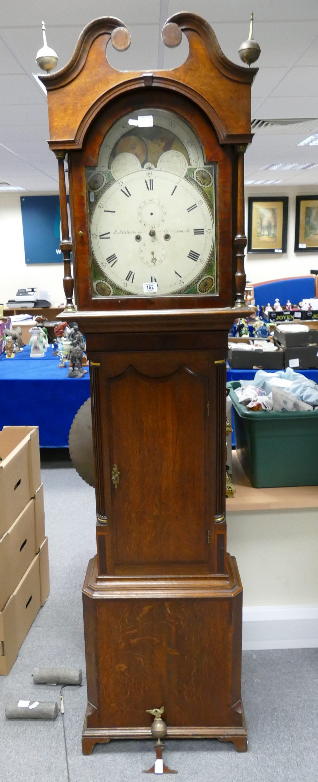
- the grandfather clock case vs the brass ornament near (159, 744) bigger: grandfather clock case
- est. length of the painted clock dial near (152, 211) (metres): 0.50
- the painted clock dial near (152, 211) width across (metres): 0.34
